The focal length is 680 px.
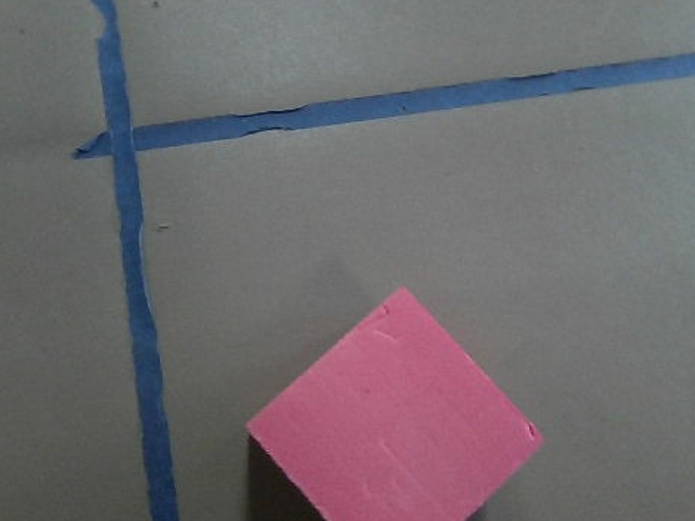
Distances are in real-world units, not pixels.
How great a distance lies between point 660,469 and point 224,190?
0.20 meters

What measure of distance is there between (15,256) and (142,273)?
0.158ft

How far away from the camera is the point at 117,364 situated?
0.25 m

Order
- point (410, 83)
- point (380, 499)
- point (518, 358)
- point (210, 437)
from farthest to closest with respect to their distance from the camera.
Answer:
1. point (410, 83)
2. point (518, 358)
3. point (210, 437)
4. point (380, 499)

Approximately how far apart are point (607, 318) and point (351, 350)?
0.410 feet

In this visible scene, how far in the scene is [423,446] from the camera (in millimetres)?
195

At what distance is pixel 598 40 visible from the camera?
302mm

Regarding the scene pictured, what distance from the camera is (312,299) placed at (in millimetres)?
261

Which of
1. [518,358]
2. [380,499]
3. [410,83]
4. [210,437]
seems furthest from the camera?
[410,83]

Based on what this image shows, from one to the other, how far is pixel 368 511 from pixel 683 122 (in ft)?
0.70

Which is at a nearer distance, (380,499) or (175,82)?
(380,499)

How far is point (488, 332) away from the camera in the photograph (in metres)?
0.27

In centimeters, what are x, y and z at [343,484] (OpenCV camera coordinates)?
(-0.1, 6.3, 18.9)

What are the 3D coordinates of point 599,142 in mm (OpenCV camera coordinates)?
(103, -48, 291)

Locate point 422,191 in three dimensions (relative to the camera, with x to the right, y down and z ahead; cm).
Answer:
(3.0, -2.7, 27.6)

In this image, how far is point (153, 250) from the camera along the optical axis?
10.13 inches

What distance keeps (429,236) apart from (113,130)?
0.13 m

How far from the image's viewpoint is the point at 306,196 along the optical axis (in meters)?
0.27

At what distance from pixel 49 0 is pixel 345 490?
8.90 inches

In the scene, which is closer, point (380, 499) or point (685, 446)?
point (380, 499)

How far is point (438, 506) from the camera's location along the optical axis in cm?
19.1

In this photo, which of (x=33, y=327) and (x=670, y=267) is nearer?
(x=33, y=327)

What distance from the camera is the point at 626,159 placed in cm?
29.1
